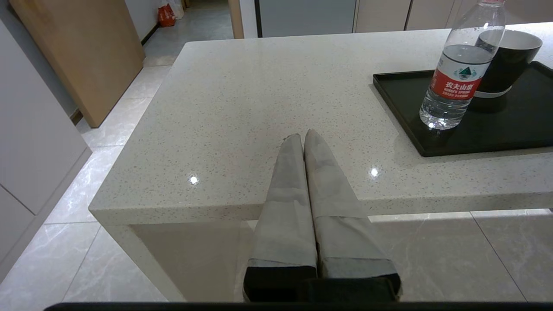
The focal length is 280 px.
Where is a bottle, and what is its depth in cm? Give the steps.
Location: (458, 73)
Opposite edges: (442, 52), (484, 74)
Apparent size = √((484 - 442)² + (74 - 52)²) = 47 px
Physical size ≈ 6.4 cm
Distance = focal length × physical size / apparent size = 280 × 6.4 / 47 = 38.1 cm
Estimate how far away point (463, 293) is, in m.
0.94
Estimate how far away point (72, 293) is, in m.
0.94
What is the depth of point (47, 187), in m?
1.18
